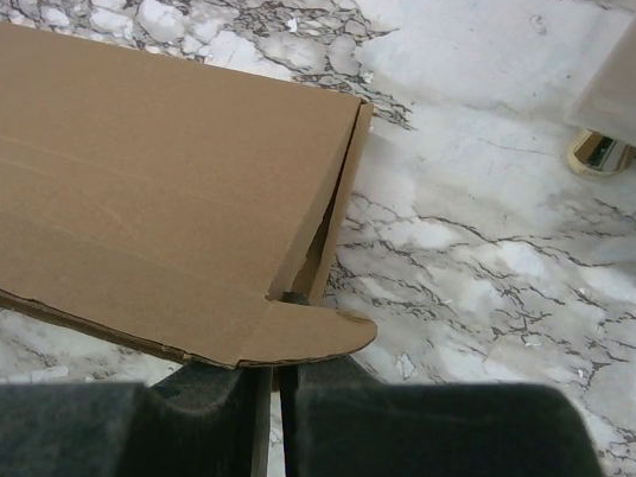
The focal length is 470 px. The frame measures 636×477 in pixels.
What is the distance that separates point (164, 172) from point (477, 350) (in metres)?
0.152

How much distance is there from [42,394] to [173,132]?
15.1 centimetres

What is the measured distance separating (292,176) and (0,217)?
0.089 m

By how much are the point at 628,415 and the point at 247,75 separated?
8.57 inches

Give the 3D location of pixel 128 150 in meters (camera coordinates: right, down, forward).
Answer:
(-0.066, -0.031, 0.160)

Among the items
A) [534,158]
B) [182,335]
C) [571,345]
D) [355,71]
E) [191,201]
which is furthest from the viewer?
[355,71]

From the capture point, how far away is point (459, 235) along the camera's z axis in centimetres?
22.1

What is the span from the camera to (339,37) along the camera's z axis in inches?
10.04

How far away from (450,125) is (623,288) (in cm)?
10.7

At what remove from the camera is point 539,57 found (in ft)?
0.768

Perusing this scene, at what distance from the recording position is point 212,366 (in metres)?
0.086

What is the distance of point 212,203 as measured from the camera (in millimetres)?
142

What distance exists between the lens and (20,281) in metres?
0.111

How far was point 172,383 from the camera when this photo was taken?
76mm

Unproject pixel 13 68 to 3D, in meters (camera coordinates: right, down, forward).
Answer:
(-0.132, -0.074, 0.196)

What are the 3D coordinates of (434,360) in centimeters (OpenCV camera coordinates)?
(5.2, 5.4, 21.1)

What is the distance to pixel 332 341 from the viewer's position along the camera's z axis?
0.326ft

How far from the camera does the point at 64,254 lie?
120 mm

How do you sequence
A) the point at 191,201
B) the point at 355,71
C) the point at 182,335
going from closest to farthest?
1. the point at 182,335
2. the point at 191,201
3. the point at 355,71

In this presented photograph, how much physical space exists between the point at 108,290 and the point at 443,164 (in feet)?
0.560

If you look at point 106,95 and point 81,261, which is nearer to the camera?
point 81,261

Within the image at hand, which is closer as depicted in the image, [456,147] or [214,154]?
[214,154]

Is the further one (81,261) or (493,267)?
(493,267)
